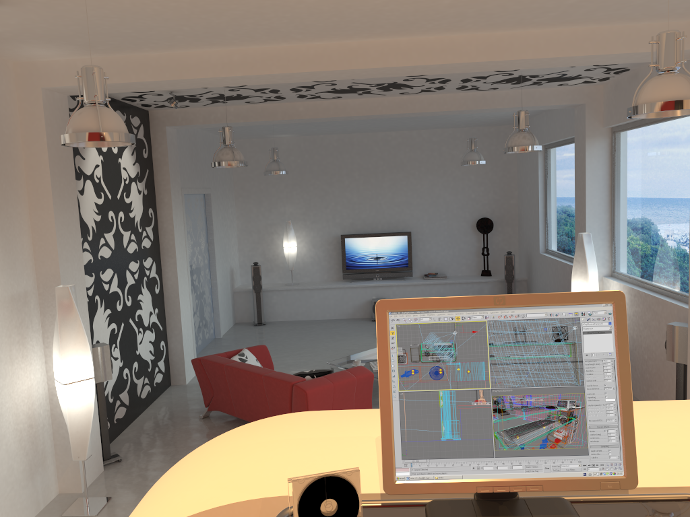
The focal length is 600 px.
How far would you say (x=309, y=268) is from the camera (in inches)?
467

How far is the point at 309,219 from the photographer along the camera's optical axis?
38.6ft

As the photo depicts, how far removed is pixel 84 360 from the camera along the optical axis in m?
4.56

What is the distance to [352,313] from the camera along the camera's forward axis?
37.1ft

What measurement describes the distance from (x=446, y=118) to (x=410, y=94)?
9.06 ft

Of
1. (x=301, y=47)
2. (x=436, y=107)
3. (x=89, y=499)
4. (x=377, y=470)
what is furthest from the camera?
(x=436, y=107)

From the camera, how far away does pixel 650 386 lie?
618 cm

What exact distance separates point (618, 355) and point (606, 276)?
22.4 feet

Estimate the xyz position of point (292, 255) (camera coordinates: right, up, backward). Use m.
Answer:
(-1.00, 0.06, -11.49)

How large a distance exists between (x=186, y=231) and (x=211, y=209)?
113cm

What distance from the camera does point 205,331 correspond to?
9.70 m

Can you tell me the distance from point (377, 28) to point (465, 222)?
7.83 meters

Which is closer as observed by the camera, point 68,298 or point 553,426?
point 553,426

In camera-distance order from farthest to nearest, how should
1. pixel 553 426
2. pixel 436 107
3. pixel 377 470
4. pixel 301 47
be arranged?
1. pixel 436 107
2. pixel 301 47
3. pixel 377 470
4. pixel 553 426

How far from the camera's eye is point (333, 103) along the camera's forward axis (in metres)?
7.27

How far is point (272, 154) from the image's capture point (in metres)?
9.12

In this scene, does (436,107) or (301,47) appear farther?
(436,107)

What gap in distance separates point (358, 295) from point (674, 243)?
6253 millimetres

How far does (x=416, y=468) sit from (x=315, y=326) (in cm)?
979

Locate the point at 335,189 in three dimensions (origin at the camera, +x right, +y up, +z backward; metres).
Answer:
(-0.18, 1.35, -11.66)

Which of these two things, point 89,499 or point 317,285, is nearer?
point 89,499

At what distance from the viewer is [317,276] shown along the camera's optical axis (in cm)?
1187

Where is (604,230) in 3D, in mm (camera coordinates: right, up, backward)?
(3169, 341, -7291)
